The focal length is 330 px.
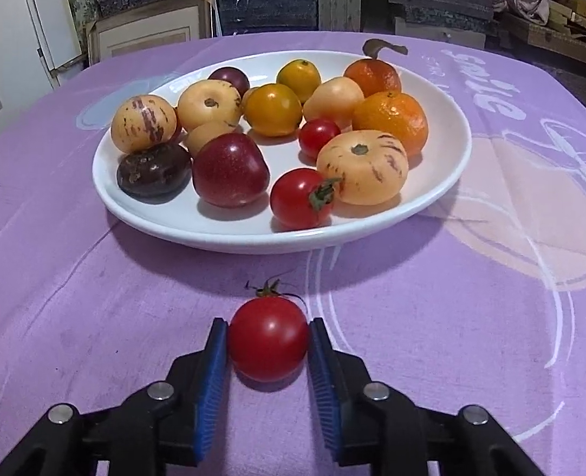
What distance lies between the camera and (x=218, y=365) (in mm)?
96

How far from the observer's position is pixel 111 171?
0.627ft

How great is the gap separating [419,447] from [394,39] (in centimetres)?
58.3

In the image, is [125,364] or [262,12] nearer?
[125,364]

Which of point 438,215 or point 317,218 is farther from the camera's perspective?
point 438,215

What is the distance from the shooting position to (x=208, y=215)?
0.594ft

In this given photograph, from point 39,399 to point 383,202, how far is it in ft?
0.67

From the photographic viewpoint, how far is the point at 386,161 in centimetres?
15.1

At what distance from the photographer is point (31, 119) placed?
0.40 meters

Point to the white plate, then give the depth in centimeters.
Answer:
(218, 237), 12.8 centimeters

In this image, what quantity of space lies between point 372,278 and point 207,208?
0.10m

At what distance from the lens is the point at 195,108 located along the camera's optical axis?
0.21 meters

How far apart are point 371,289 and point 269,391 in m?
0.07

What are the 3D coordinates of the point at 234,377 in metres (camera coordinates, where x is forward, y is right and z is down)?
(0.126, -0.023, 0.057)

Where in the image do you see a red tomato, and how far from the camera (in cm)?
(268,345), 10.7 cm

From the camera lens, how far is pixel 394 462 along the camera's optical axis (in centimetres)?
5.4

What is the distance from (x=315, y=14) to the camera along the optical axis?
3.459ft

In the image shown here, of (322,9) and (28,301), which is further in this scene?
(322,9)

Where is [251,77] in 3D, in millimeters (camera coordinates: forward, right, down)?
(295, -38, -156)
